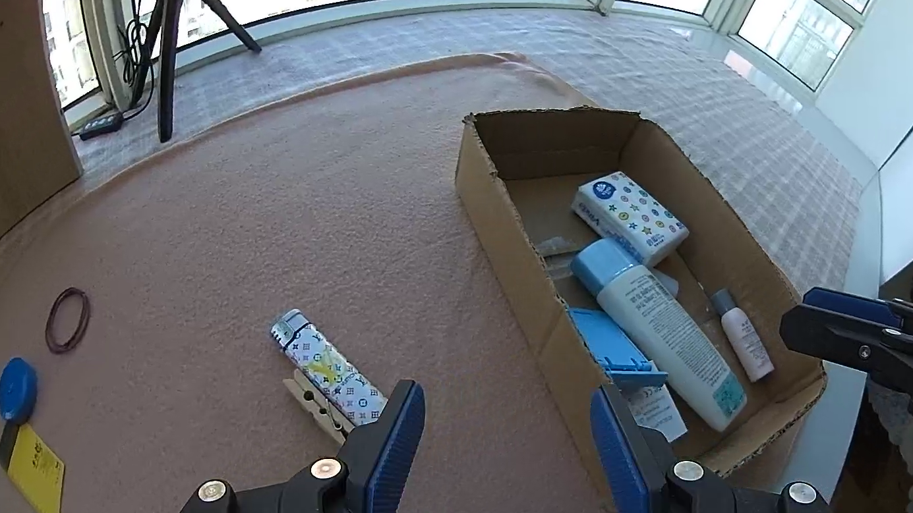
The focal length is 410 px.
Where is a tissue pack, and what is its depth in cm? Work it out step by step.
Pixel: (631, 220)
Endpoints: (588, 182), (669, 254)
Span in pixels = sqrt((669 - 588)^2 + (254 - 182)^2) = 108 px
True span ≈ 7.8 cm
Distance = focal length * true span / span in pixels = 410 * 7.8 / 108 = 29.6 cm
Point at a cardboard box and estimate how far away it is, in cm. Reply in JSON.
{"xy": [480, 203], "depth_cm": 25.7}
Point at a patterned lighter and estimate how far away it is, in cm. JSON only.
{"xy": [328, 368], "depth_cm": 19.4}
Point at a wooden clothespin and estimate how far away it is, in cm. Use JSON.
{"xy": [312, 404], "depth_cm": 18.1}
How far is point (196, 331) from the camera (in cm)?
19.1
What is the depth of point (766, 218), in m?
0.407
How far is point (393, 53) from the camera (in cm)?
42.4
